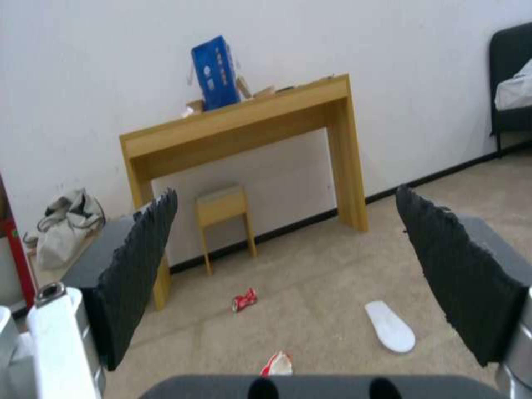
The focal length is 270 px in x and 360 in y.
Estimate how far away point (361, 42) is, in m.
2.129
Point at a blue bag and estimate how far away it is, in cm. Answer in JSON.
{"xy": [211, 56], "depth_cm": 159.5}
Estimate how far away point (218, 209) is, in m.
1.802
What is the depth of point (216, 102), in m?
1.636
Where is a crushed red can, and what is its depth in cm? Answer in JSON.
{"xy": [241, 301], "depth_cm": 135.2}
